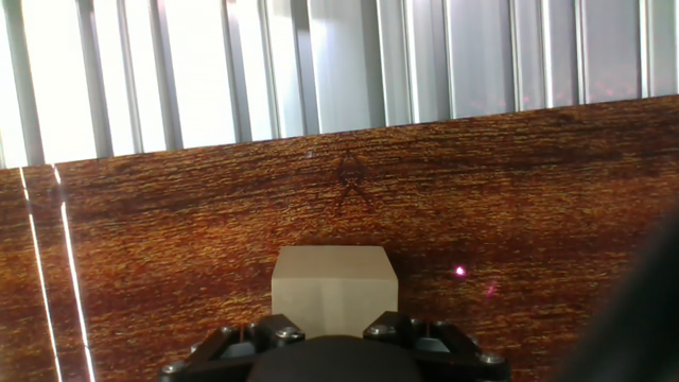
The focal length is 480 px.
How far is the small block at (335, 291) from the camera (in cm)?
19.4
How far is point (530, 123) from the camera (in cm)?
28.5
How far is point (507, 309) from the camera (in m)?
0.295
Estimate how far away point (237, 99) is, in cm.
28.1
